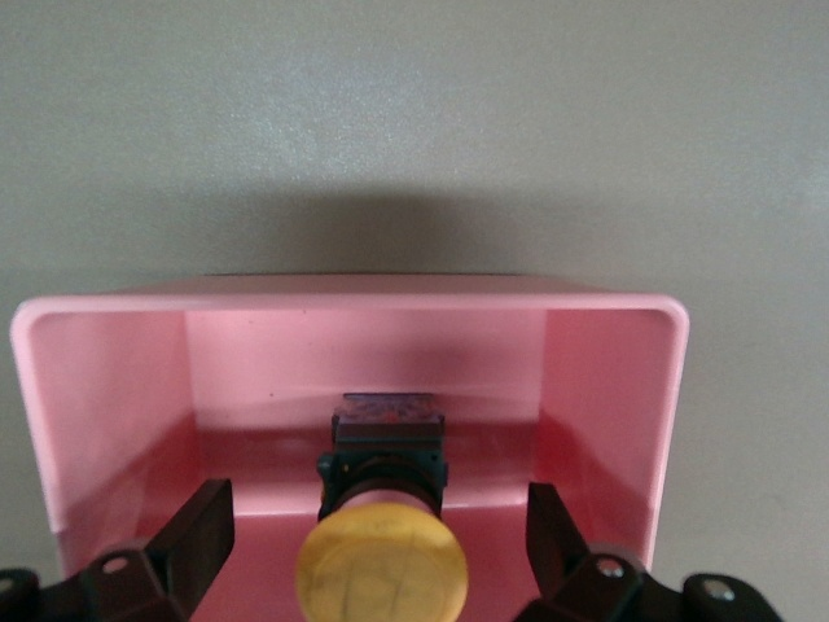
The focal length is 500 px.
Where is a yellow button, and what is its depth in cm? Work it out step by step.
Position in the image: (378, 563)
Edges: (298, 562), (465, 562)
Apparent span = 465 - 298 = 167 px
True span ≈ 3.7 cm
Depth = focal length × true span / apparent span = 500 × 3.7 / 167 = 11.1 cm
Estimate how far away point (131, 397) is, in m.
0.136
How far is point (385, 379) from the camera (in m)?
0.186
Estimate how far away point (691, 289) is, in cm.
19.2
